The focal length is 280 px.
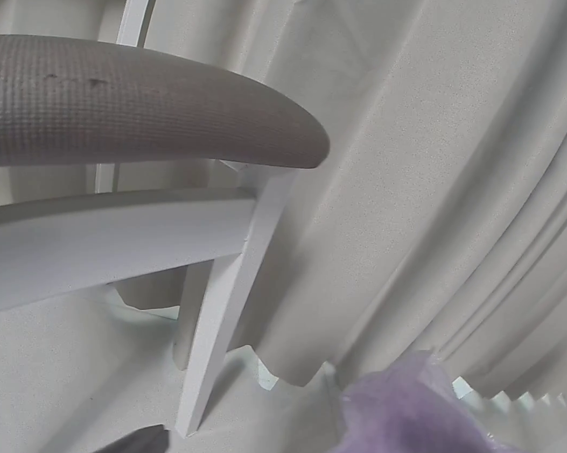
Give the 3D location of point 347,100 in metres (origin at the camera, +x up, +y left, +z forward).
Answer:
(0.148, -0.072, 0.316)

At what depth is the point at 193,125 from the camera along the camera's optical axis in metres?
0.091

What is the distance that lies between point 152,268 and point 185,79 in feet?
0.307

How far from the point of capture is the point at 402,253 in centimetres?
34.0

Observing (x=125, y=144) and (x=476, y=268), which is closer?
(x=125, y=144)

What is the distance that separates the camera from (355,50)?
0.279 metres

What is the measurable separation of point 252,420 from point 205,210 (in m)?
0.419

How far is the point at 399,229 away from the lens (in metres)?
0.336

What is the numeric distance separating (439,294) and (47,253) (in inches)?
17.73

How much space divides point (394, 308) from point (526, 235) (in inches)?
9.06

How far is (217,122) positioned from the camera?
0.322 ft

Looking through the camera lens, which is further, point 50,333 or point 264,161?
point 50,333

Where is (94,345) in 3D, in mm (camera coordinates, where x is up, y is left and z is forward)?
(-196, 338, 403)

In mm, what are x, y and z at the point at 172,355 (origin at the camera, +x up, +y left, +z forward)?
(-217, 193, 424)

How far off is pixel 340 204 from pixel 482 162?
215 millimetres

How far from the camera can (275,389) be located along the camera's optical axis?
1.546ft

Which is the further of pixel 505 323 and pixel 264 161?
pixel 505 323

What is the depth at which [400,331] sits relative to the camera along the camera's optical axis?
0.422 m

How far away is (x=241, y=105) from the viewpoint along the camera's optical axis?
107mm

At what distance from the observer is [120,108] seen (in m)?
0.073

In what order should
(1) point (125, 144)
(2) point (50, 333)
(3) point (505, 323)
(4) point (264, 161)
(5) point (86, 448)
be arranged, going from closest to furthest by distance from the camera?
(1) point (125, 144) → (4) point (264, 161) → (5) point (86, 448) → (2) point (50, 333) → (3) point (505, 323)

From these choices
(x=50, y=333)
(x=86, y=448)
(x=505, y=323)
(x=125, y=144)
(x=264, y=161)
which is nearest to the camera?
(x=125, y=144)

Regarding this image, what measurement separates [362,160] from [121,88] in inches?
12.53
